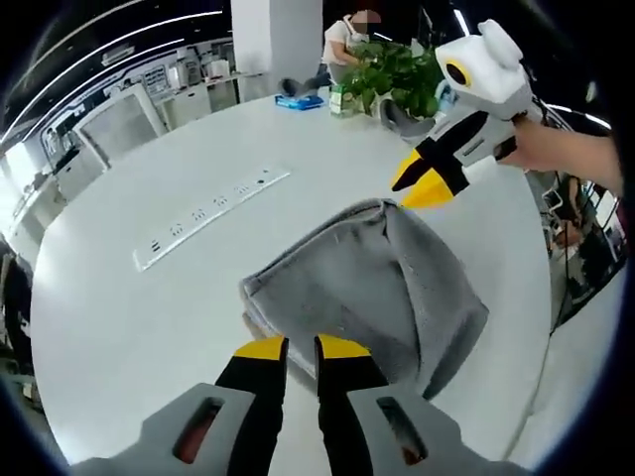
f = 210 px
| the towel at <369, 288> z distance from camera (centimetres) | 18 |
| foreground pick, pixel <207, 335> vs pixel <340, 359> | pixel <340, 359> |
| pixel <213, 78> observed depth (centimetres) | 185 |
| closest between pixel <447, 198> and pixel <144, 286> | pixel <447, 198> |
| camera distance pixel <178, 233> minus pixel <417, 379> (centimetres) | 15 |
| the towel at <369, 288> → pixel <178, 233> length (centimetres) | 27 |
